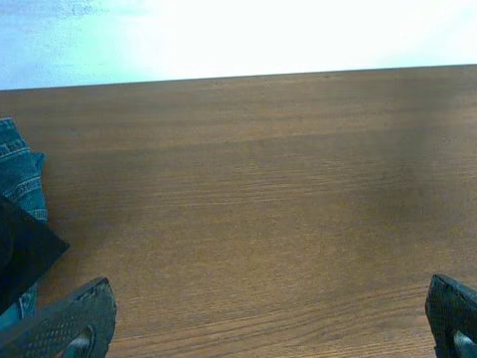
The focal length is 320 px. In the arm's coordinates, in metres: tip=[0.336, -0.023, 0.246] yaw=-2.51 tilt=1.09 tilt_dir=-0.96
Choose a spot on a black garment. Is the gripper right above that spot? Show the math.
Black garment: pixel (8, 247)
Spot straight below the gripper: below the picture
Offset right in the picture ≈ -0.213 m
Offset up in the picture ≈ 0.080 m
Picture right, in the arm's axes = (cos(yaw), sin(yaw)) = (cos(-2.51), sin(-2.51)) = (-0.807, -0.590)
Picture up, in the arm's axes = (-sin(yaw), cos(yaw)) = (0.590, -0.807)
Move = offset right × picture right + offset up × picture up = -0.213 × (-0.807, -0.590) + 0.080 × (0.590, -0.807) = (0.219, 0.061) m
Goal = tip + move = (0.336, -0.023) + (0.219, 0.061) = (0.555, 0.038) m
Distance to move = √(0.219² + 0.061²) = 0.227 m
Lined up (within 0.02 m)? 0.227 ≥ 0.02, so no
